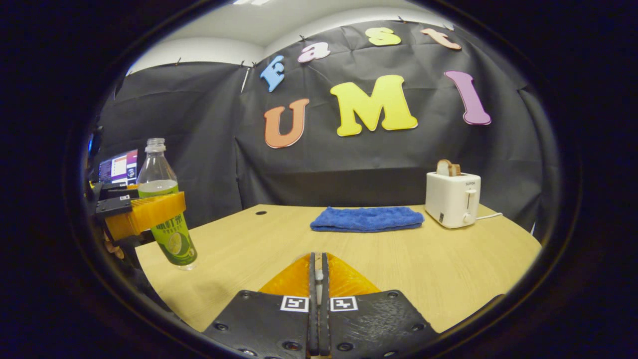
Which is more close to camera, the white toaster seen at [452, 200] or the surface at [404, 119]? The white toaster seen at [452, 200]
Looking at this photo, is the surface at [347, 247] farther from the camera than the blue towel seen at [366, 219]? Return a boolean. False
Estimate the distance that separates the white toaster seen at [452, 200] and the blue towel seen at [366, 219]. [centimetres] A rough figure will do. 26 cm
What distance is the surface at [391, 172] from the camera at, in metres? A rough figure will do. 0.57 m
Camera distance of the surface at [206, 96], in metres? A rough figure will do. 0.76 m
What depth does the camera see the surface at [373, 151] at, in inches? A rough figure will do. 24 in
